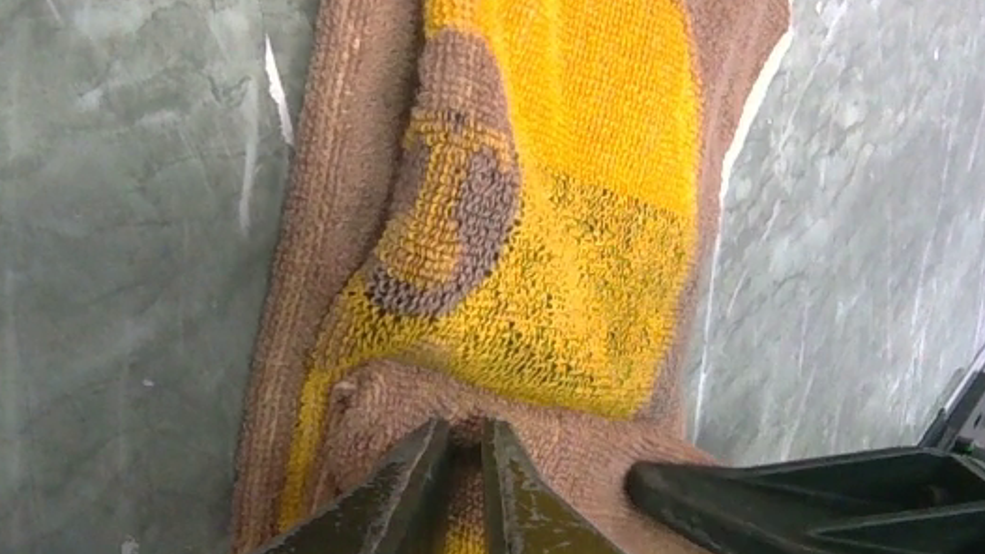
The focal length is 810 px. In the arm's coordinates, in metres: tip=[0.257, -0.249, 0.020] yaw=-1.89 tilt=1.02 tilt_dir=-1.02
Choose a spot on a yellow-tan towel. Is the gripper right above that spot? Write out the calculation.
Yellow-tan towel: pixel (553, 17)
Spot straight below the gripper: (398, 415)
Offset right in the image ~ 0.020 m
Offset up in the image ~ 0.075 m
Image right, in the arm's axes = (cos(yaw), sin(yaw)) = (cos(-1.89), sin(-1.89)) = (-0.314, -0.949)
Image up, in the arm's axes = (-sin(yaw), cos(yaw)) = (0.949, -0.314)
Move = offset right * image right + offset up * image up = 0.020 * (-0.314, -0.949) + 0.075 * (0.949, -0.314) = (0.065, -0.043) m
Target = tip + move = (0.257, -0.249) + (0.065, -0.043) = (0.322, -0.292) m
Length of the move = sqrt(0.065**2 + (-0.043)**2) = 0.078 m
Lined up (within 0.02 m)? 0.078 >= 0.02, so no
